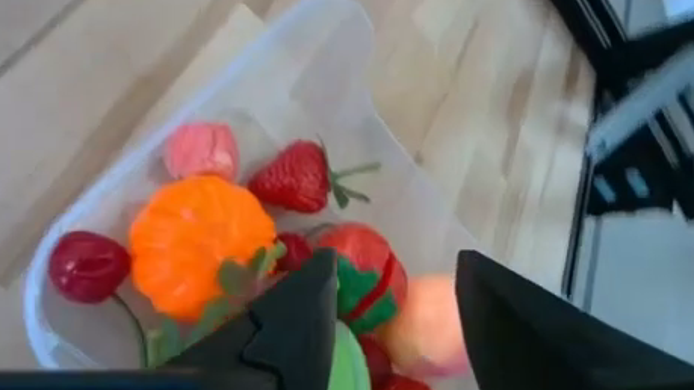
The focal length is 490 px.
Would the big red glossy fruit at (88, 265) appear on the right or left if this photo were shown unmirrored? left
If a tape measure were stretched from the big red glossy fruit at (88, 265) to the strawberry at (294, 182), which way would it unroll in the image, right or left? right
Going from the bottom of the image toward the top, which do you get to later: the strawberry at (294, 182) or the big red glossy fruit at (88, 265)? the strawberry
